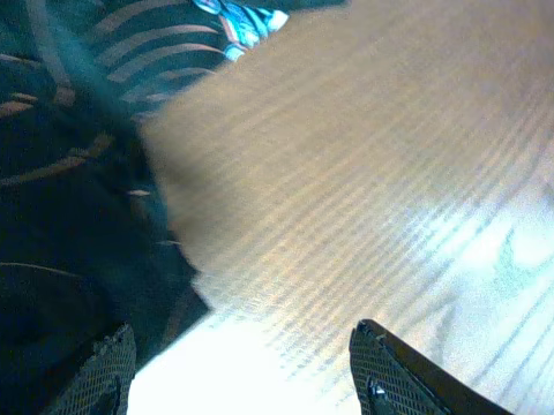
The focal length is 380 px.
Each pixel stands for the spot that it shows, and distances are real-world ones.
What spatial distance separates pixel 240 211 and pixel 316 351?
2.69 inches

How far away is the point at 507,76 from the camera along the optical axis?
25.7 cm

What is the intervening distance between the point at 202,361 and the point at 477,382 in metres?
0.169

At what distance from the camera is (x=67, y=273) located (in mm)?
94

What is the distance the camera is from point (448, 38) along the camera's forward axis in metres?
0.225

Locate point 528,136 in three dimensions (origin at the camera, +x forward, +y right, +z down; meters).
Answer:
(0.266, 0.168, -0.048)

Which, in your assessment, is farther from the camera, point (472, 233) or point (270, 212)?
point (472, 233)

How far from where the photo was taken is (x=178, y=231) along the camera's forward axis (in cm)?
13.0

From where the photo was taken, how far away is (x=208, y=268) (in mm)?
136

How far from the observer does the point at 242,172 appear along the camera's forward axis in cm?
14.6

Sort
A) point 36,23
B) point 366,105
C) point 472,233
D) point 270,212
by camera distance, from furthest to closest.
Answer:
point 472,233 → point 366,105 → point 270,212 → point 36,23

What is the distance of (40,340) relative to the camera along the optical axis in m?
0.089

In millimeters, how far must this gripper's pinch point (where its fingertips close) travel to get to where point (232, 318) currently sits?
46

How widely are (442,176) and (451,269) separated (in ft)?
0.166

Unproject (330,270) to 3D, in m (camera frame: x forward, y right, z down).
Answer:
(0.167, 0.023, 0.027)

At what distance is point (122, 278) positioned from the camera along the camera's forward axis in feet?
0.337

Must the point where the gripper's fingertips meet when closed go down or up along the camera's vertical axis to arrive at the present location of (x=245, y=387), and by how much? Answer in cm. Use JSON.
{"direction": "down", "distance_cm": 3.5}

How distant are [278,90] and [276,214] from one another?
0.052m

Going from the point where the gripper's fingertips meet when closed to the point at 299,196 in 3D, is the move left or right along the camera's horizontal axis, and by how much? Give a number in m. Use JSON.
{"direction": "right", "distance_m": 0.019}

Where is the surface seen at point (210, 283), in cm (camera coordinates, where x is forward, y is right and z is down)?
(13.6, -2.5, 2.8)

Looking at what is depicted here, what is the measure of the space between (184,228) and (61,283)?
4.7 cm

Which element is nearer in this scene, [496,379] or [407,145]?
[407,145]

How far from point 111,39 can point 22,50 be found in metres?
0.025

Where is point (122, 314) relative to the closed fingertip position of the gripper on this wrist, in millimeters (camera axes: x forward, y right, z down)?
(7, -34, -4)

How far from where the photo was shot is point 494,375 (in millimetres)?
228

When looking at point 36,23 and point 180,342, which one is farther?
point 180,342

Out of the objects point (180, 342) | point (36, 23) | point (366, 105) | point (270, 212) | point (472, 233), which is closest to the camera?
point (36, 23)
